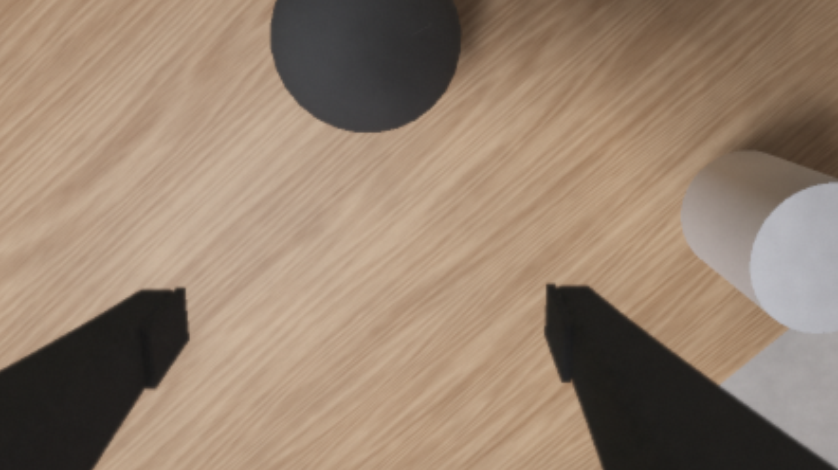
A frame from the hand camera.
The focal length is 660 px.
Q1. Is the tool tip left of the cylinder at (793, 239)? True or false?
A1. True.

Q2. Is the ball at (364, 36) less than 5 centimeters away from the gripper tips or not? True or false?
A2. False.

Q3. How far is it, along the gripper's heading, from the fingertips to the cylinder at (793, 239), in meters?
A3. Around 0.095 meters forward.

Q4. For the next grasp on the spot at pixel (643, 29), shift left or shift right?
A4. Looks like right.

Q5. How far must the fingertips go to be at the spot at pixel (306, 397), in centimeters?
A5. Around 19.5 centimeters, I'd say.

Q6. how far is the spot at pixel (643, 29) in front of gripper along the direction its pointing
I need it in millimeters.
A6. About 159 millimeters along the axis.

